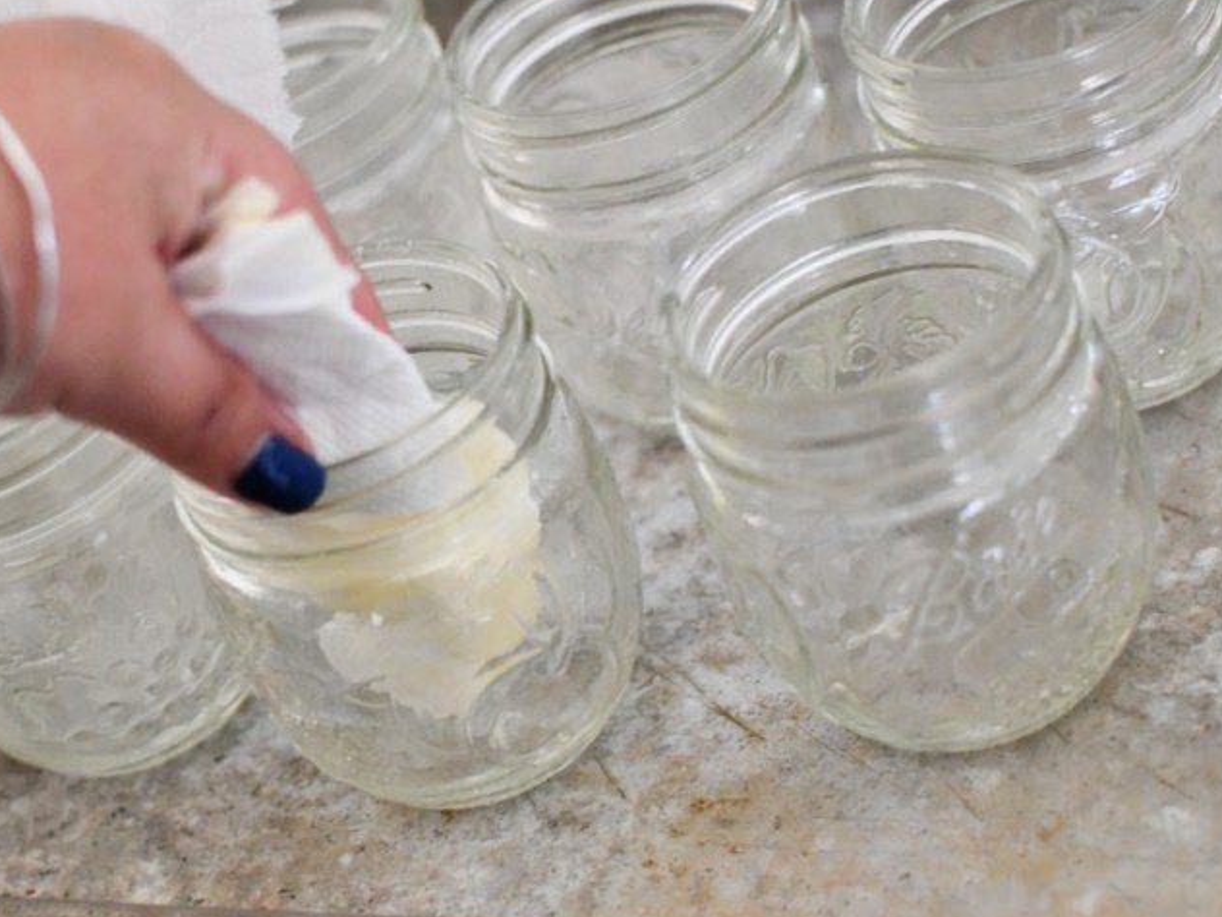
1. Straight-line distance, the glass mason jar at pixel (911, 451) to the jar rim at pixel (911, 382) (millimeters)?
14 millimeters
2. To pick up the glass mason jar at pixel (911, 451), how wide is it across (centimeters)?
7.6 centimeters
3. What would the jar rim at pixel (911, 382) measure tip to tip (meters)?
0.070 meters
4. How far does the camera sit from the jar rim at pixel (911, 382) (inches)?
20.0 inches
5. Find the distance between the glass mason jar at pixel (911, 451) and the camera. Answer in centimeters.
51.5 centimeters
